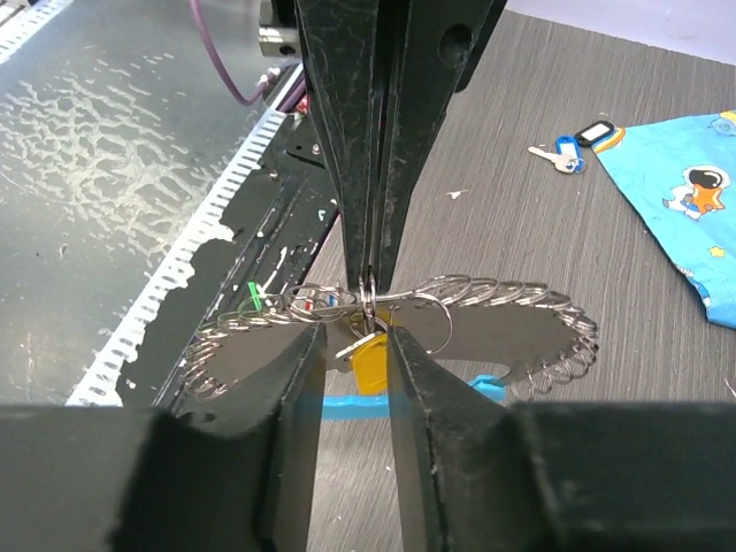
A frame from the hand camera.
(1) Let me know the depth of point 682,487.
Solution: ~3.1 cm
(2) Find the distance between point 277,281 and the camera.
Solution: ~41.4 cm
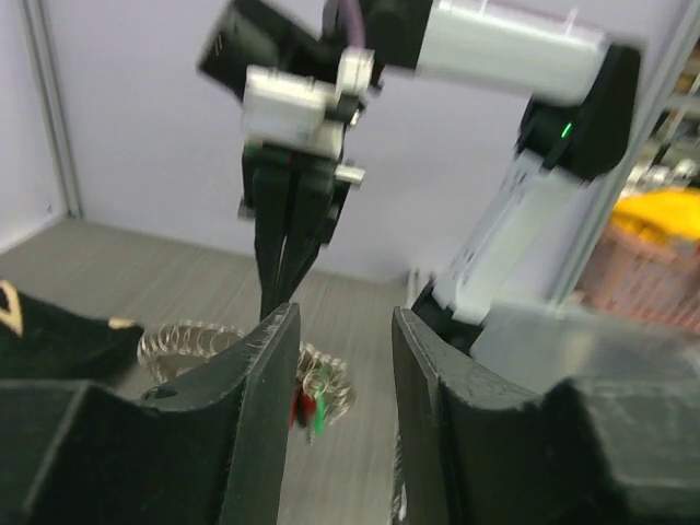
(3) Let me know the depth of point 482,24.
Solution: ~32.5 cm
(4) Find the distance between point 65,47 and the camera.
Solution: ~75.4 cm
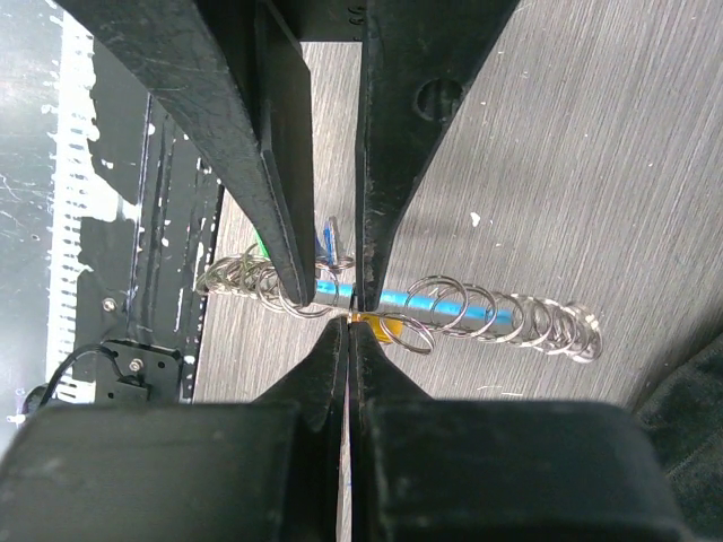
(5) Let me know the depth of point 68,32.
Solution: ~31.3 cm
(6) Find the distance between point 475,114 and the camera.
Solution: ~31.8 cm
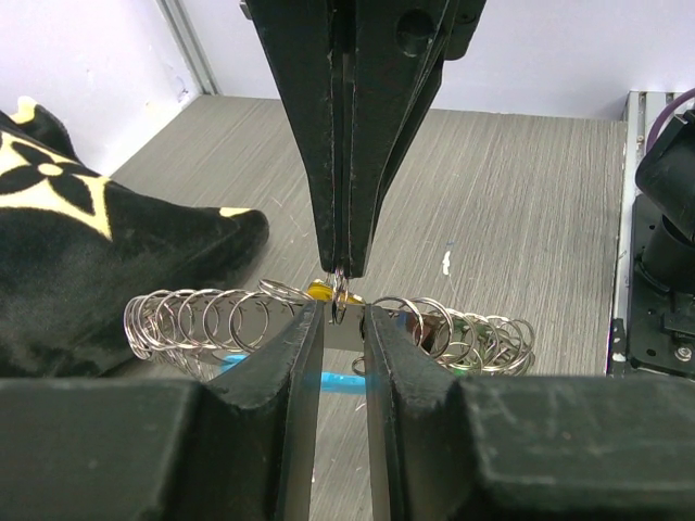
(7) Let me know the depth of point 154,17.
Solution: ~72.4 cm
(8) Find the distance between point 166,25 and the camera.
Solution: ~74.7 cm
